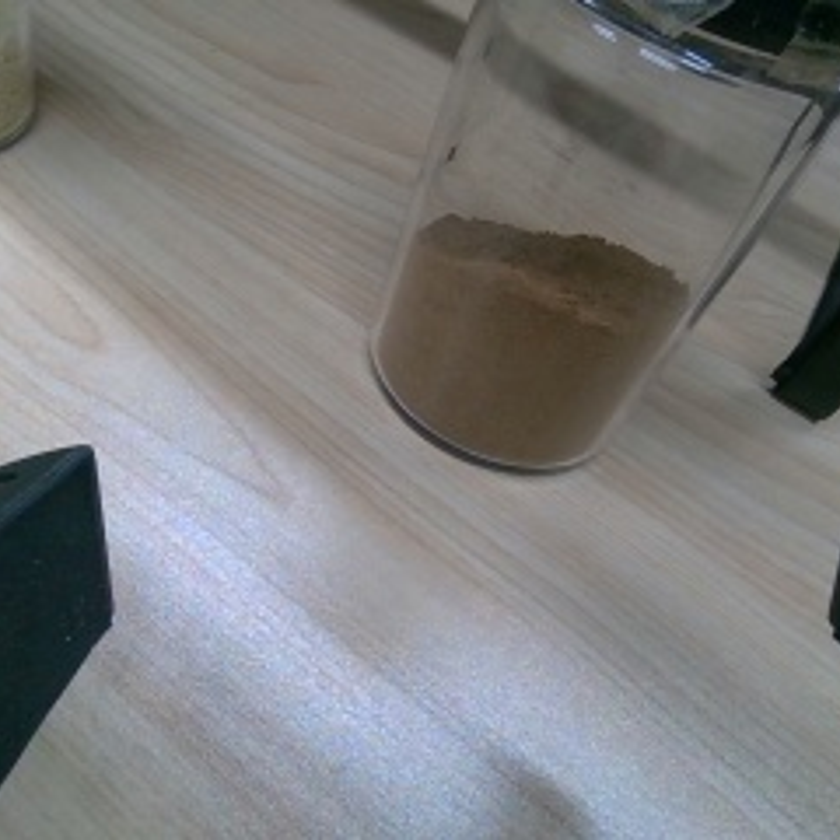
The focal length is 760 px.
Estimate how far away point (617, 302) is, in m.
0.125
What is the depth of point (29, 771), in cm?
9.7
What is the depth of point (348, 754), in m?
0.109
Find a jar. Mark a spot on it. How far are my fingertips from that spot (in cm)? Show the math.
Where the fingertips would meet: at (461, 464), depth ≈ 11.2 cm
Jar: at (635, 117), depth ≈ 10.4 cm
Forward = object depth - fingertip depth = 10.4 - 11.2 = -0.8 cm
Right of the fingertips ≈ 2.3 cm
Down from the fingertips ≈ -4.8 cm
Distance = sqrt(forward^2 + right^2 + down^2) = sqrt((-0.8)^2 + 2.3^2 + (-4.8)^2) = 5.4 cm
